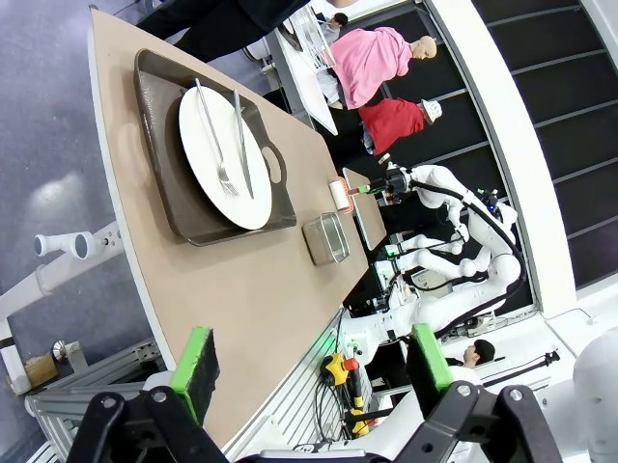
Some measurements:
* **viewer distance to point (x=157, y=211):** 39.0 cm
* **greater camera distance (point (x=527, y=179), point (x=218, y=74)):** point (x=527, y=179)
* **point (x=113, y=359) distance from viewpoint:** 94.5 cm
